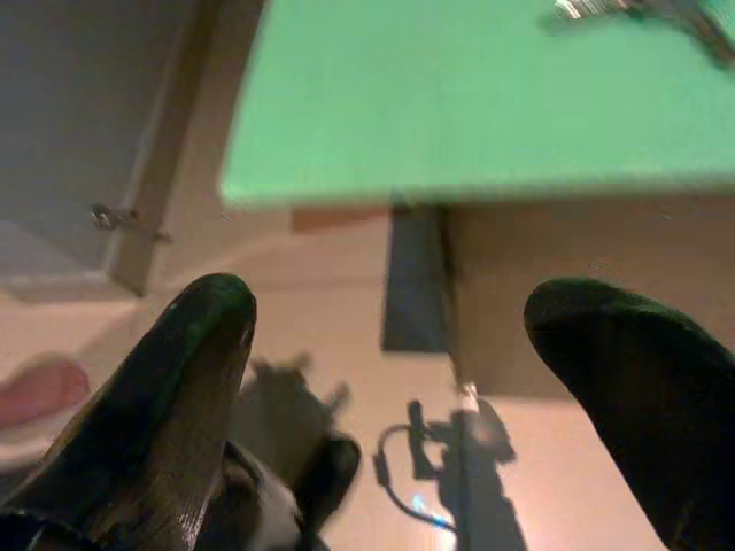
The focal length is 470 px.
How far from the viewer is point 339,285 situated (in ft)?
2.663

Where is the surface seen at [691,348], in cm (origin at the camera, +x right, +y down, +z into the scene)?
(4.7, 1.1, 6.5)

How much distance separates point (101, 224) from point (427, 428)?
671 millimetres

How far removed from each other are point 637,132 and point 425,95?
0.083m

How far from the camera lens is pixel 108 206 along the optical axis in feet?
2.794

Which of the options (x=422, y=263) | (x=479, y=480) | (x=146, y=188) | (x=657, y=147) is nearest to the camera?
(x=657, y=147)

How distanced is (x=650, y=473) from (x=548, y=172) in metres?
0.120

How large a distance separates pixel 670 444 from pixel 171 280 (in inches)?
35.44

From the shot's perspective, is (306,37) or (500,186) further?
(306,37)

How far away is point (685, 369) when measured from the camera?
6.5 cm

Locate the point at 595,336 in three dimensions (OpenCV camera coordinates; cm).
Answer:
(4.2, 1.2, 8.3)

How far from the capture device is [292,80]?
0.716 feet

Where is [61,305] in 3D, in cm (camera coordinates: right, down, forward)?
(-58.1, 6.3, 88.8)

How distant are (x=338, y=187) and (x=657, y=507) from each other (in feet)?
0.479

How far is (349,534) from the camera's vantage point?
2.060 feet

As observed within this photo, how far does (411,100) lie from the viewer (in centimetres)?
19.6

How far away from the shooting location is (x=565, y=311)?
86mm

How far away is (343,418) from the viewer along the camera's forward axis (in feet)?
2.306

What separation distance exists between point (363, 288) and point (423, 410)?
0.745ft

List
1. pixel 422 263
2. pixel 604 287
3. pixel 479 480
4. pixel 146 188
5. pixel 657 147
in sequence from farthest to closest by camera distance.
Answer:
pixel 146 188, pixel 422 263, pixel 479 480, pixel 657 147, pixel 604 287

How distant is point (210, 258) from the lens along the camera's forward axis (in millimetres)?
874

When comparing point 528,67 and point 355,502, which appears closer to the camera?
point 528,67

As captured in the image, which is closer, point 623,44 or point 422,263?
point 623,44
